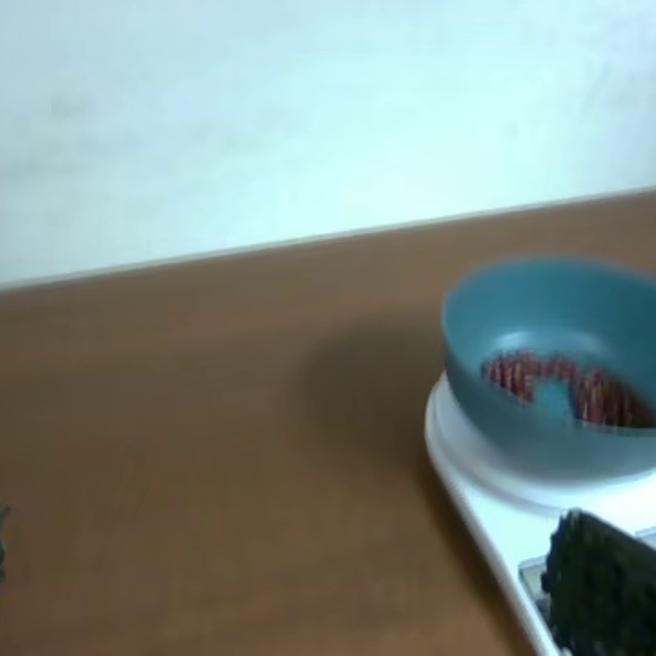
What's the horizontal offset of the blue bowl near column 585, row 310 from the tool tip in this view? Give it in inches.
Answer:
Right 8.4 in
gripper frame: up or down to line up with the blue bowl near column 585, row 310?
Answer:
Down
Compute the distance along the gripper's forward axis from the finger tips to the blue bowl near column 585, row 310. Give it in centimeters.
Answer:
31.1 cm
